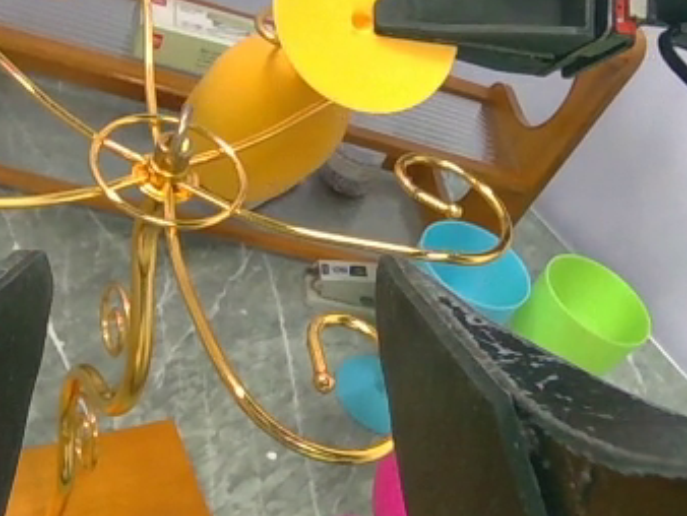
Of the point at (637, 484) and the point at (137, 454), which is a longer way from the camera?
the point at (137, 454)
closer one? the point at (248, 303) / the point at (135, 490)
the point at (135, 490)
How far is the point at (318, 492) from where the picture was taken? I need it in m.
approximately 0.594 metres
